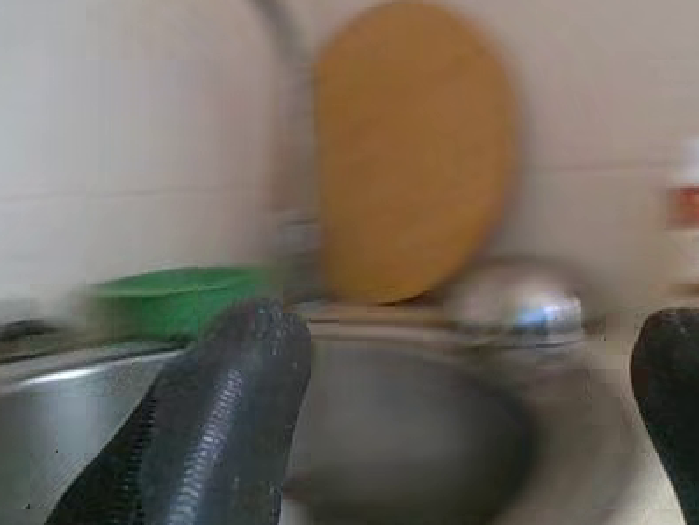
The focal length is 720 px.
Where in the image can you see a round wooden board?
[410, 150]

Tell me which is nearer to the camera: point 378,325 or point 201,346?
point 201,346

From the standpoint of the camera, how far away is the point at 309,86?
75.5 cm

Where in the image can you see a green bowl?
(176, 301)

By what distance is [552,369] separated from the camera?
0.443m

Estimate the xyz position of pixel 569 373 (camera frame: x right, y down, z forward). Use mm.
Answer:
(135, 68, 429)

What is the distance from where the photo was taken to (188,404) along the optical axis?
7.2 centimetres

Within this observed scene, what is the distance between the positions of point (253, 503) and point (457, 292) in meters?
0.474

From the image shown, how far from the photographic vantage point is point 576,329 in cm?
48.3

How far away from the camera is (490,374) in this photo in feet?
1.528

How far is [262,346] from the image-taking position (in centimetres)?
8.5

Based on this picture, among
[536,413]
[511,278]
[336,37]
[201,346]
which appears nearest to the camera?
[201,346]

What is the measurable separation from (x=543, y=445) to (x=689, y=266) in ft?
0.534

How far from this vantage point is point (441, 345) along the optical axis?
523 mm

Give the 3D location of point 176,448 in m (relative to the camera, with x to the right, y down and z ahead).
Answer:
(-0.015, 0.017, 0.066)

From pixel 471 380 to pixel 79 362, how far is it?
0.298 meters

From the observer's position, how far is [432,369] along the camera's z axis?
514 mm

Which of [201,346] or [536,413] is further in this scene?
[536,413]

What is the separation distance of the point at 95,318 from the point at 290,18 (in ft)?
1.271
